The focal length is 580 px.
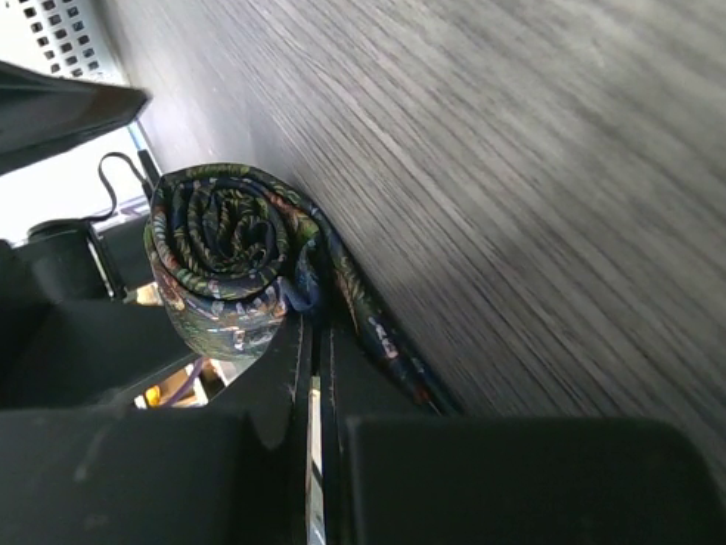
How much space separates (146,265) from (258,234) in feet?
1.33

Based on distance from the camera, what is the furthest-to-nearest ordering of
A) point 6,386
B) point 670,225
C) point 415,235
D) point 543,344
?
1. point 6,386
2. point 415,235
3. point 543,344
4. point 670,225

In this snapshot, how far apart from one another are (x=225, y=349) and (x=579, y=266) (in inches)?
4.17

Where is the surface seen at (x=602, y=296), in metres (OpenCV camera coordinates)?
(0.025, 0.002, 0.063)

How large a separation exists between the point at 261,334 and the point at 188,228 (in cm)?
3.3

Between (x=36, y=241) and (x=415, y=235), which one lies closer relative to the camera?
(x=415, y=235)

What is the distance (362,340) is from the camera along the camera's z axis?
122mm

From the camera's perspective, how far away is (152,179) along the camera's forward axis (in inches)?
21.94

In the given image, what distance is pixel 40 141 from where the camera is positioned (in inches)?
5.21

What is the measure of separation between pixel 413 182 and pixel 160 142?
0.39 meters

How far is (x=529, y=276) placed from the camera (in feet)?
0.24

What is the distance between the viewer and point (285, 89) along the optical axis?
0.411 ft

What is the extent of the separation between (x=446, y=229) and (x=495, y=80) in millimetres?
28

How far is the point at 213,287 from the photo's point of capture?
0.14 meters

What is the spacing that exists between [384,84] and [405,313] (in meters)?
0.05

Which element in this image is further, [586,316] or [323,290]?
[323,290]

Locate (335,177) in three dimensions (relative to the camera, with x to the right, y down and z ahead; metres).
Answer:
(-0.006, -0.020, 0.120)

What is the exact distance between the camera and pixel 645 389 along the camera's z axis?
0.06m

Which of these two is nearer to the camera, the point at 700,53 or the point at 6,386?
the point at 700,53

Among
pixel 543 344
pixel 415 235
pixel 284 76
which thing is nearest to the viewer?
pixel 543 344

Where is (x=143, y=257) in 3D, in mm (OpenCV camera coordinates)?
(-196, -13, 508)

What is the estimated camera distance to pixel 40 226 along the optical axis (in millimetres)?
480

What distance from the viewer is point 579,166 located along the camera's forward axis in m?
0.06
